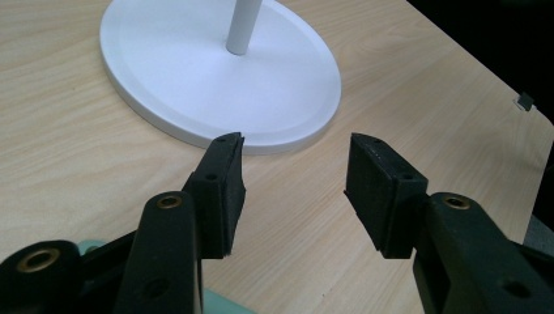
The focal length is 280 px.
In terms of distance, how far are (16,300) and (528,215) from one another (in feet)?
1.282

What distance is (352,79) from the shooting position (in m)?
0.307

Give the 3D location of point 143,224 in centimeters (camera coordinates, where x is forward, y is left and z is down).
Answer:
(6.6, 3.1, 1.6)

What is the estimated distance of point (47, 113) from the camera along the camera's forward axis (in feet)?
0.576

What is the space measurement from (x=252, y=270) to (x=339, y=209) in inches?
3.15

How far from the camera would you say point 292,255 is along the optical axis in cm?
18.2

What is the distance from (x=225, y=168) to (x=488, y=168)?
0.336 meters

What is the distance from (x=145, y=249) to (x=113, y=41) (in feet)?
0.673

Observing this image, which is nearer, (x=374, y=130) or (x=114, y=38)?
(x=114, y=38)

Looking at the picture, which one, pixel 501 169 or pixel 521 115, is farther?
pixel 521 115

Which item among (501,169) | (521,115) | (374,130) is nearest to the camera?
(374,130)

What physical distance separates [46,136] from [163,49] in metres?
0.103

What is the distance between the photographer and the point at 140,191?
0.558 feet

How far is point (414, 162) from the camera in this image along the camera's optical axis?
0.271m

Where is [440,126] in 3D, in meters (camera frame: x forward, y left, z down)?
(0.320, -0.186, -0.035)

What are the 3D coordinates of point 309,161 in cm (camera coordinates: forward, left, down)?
(22.7, -2.6, 0.3)

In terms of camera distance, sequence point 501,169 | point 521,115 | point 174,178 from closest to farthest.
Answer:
point 174,178 → point 501,169 → point 521,115

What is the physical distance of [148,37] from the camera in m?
0.223

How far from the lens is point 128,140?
0.184 metres

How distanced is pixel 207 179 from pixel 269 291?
0.115 metres

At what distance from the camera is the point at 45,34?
20.5 centimetres

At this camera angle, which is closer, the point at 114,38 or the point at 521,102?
the point at 114,38

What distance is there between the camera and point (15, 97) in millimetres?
174
